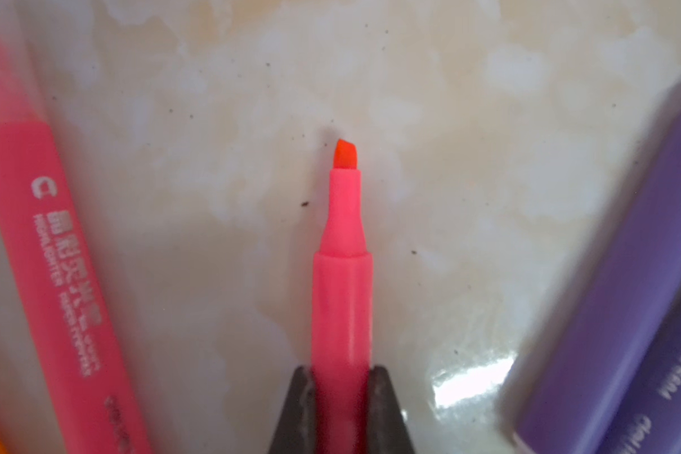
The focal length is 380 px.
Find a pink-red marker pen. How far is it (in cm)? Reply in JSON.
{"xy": [343, 268], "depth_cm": 9.0}
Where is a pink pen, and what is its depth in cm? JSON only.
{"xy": [99, 414], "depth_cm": 8.9}
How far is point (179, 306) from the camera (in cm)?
10.0
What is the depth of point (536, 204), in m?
0.10
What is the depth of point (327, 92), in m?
0.10
